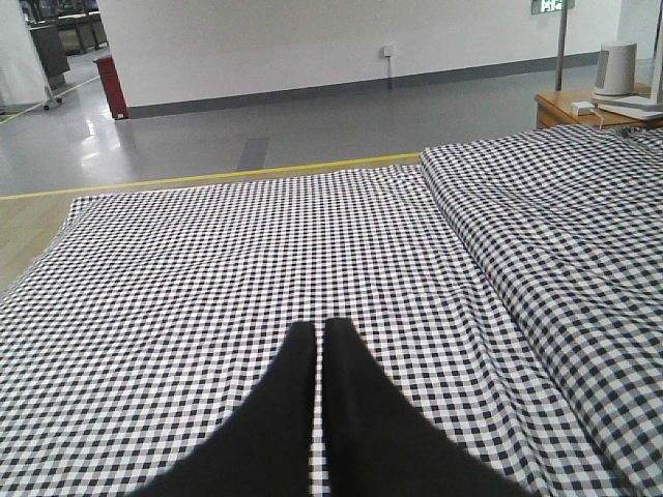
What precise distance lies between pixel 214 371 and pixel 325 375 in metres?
0.735

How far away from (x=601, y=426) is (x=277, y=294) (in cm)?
55.6

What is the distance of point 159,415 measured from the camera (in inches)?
28.51

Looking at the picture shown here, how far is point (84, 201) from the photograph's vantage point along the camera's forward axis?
60.85 inches

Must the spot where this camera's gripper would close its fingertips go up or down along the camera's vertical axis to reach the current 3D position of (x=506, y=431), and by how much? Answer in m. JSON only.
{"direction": "down", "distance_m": 0.215}

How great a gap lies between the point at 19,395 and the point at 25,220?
2.351m

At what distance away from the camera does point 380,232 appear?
1.128m

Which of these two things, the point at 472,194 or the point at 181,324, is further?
the point at 472,194

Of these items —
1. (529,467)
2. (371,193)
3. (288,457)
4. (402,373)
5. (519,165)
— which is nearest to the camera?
(288,457)

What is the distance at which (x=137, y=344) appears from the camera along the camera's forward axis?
0.877 meters

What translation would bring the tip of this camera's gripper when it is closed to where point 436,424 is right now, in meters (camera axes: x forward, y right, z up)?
(0.533, 0.150, -0.219)

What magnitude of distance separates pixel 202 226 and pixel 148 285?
26.3cm

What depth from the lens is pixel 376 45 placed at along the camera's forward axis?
433.8 centimetres

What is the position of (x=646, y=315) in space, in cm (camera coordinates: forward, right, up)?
(66.6, 42.4, -11.3)

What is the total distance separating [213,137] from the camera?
3842 mm

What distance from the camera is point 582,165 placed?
3.683 ft

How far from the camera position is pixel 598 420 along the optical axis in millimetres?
580

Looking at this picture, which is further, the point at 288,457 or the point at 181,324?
the point at 181,324

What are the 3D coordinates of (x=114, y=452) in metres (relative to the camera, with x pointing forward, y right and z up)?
(0.677, -0.264, -0.294)

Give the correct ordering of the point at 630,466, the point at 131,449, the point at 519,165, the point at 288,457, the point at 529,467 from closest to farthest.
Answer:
the point at 288,457, the point at 630,466, the point at 529,467, the point at 131,449, the point at 519,165

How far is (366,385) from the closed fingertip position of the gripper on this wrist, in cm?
3.4

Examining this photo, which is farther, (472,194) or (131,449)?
(472,194)

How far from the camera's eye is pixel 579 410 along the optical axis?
61.5 centimetres

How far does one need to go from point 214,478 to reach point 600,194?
1095 mm

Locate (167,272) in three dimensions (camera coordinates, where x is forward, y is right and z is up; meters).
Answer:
(1.086, -0.317, -0.097)

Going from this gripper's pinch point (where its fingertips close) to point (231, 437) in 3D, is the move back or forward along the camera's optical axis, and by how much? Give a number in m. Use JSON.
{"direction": "back", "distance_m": 0.048}

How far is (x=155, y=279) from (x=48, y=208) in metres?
2.252
